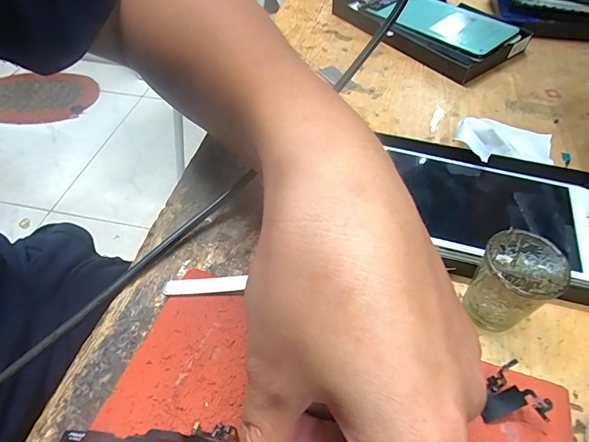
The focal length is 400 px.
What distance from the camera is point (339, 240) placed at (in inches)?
4.37

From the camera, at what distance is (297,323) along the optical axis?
0.378 ft

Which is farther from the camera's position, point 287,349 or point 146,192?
point 146,192

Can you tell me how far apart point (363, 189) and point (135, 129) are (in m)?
1.47

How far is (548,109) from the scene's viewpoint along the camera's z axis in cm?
31.5

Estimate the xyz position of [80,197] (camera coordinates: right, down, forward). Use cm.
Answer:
(-64.7, -6.9, 122.2)

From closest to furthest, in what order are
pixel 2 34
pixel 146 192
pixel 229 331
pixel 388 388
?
pixel 388 388 → pixel 229 331 → pixel 2 34 → pixel 146 192

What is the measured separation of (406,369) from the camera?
10.8 cm

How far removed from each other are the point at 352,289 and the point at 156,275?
156mm

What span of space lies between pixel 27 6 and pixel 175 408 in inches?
8.75

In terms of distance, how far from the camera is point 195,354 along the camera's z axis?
0.20 meters

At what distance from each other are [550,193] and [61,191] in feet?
4.34

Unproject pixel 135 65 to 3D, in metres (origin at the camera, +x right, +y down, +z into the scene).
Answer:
(-0.108, -0.106, 0.276)

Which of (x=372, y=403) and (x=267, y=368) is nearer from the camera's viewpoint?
(x=372, y=403)

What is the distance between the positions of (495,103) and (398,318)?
28.2cm

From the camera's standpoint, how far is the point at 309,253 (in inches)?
4.42

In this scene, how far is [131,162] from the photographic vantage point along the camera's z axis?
131.5cm

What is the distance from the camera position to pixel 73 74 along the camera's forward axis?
1511 mm

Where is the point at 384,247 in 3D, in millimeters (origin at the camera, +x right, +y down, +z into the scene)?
(26, 8, 112)

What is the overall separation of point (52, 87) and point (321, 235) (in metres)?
1.72

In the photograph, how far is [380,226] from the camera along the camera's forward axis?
114mm

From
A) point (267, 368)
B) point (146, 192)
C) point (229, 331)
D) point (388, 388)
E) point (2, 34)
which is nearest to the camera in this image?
point (388, 388)

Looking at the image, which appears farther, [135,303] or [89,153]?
[89,153]
